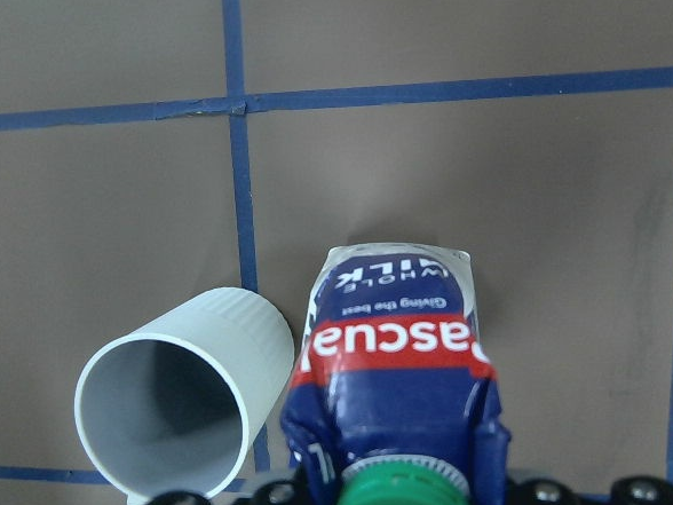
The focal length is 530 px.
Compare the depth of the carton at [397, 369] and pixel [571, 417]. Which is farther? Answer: pixel [571, 417]
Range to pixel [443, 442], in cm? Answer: about 11.8 cm
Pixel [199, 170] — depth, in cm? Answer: about 30.9 cm
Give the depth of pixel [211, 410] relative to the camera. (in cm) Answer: about 31.6 cm
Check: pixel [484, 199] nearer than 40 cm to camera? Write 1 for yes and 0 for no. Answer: 1
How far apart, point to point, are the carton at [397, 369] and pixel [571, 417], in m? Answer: about 0.223 m
